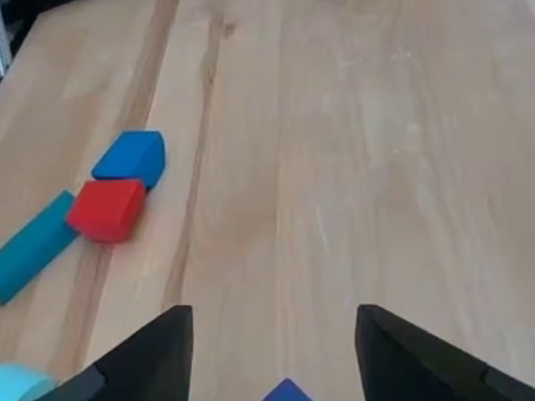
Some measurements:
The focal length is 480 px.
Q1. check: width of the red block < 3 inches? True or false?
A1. true

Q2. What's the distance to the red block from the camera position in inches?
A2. It's roughly 10.1 inches from the lens.

